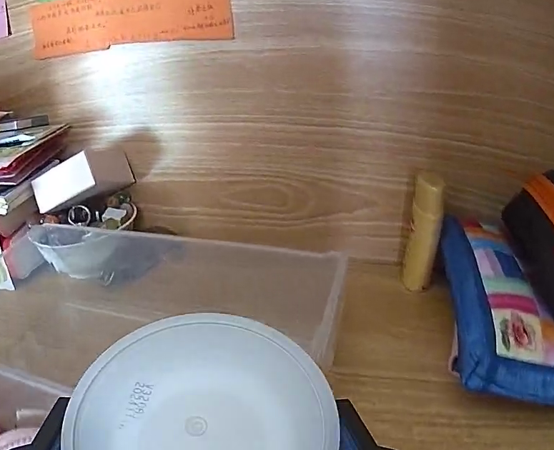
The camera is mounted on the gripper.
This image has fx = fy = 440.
Which is the more distant of the surface at (x=422, y=296) and the surface at (x=534, y=311)?
Answer:
The surface at (x=422, y=296)
Distance of the surface at (x=178, y=246) from the lens? I need it in centimetres.
Answer:
31.6 centimeters
The surface at (x=362, y=184) and the surface at (x=480, y=391): which of them is farther from the lens?
Answer:
The surface at (x=362, y=184)
How long would a straight line from the surface at (x=480, y=391) to the surface at (x=498, y=217) be? I need it in centimetres.
Answer:
20.9 centimeters
Can you tell how far the surface at (x=534, y=185) is from the camera? I need it in centimetres.
Answer:
31.5 centimeters
Work out how far the surface at (x=498, y=217) is from the camera's viewpoint. I need it in centimetres.
Answer:
39.2 centimeters
